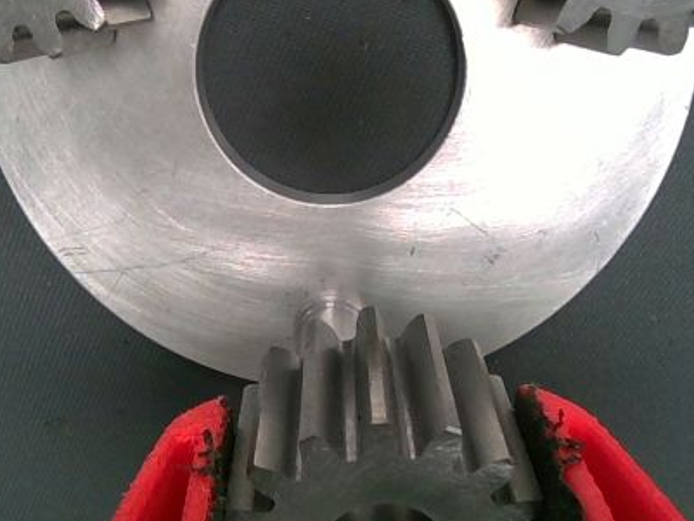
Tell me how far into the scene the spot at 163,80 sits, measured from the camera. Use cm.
The z-distance from the camera to the spot at 163,80 is 12.3 cm.

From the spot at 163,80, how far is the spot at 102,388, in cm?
Going straight from the spot at 163,80 to the spot at 102,388 covers 7.3 cm.

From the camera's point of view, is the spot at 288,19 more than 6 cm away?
Yes

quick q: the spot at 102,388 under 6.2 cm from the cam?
No

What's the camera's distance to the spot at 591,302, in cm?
The estimated depth of the spot at 591,302 from the camera is 14.3 cm.

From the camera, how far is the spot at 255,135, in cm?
Measured from the camera, the spot at 255,135 is 13.3 cm away.

